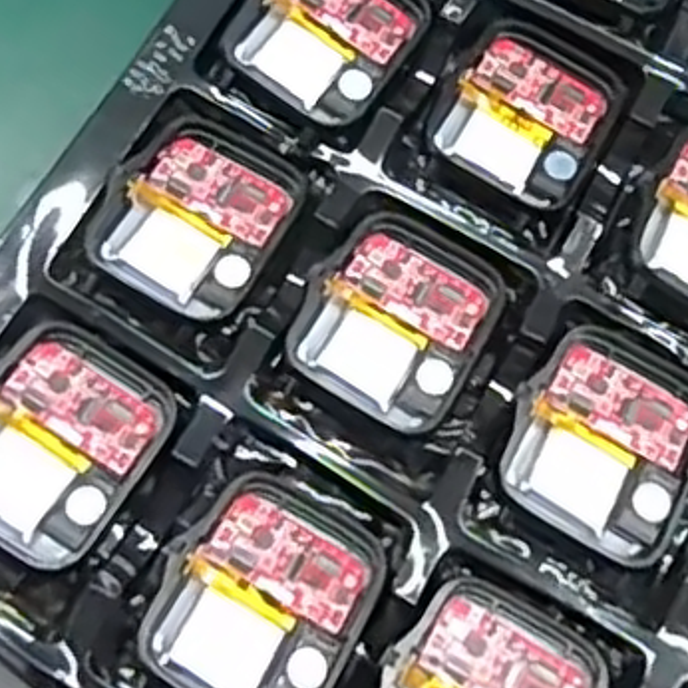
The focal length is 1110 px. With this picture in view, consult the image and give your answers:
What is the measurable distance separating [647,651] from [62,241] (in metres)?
0.143

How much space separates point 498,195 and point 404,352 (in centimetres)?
4.1

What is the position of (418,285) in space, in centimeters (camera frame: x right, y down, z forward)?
(1.6, -1.3, 24.0)

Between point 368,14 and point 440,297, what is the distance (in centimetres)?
6.9

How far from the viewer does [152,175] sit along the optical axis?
0.244 meters

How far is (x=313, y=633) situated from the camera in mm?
222

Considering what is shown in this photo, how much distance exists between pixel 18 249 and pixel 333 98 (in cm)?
7.6

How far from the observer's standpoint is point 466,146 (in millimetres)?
246

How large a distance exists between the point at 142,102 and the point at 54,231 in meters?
0.035

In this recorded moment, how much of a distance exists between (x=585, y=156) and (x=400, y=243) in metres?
0.047

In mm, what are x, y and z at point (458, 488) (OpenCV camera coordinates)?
(23, 28, 229)

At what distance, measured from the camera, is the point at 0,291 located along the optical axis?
9.22 inches

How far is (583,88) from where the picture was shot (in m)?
0.251

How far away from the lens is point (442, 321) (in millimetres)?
238

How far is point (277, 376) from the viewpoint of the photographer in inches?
9.21

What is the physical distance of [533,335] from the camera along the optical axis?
234mm

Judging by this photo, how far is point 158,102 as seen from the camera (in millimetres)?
246

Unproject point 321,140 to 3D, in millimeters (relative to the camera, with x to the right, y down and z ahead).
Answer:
(-5, -46, 247)
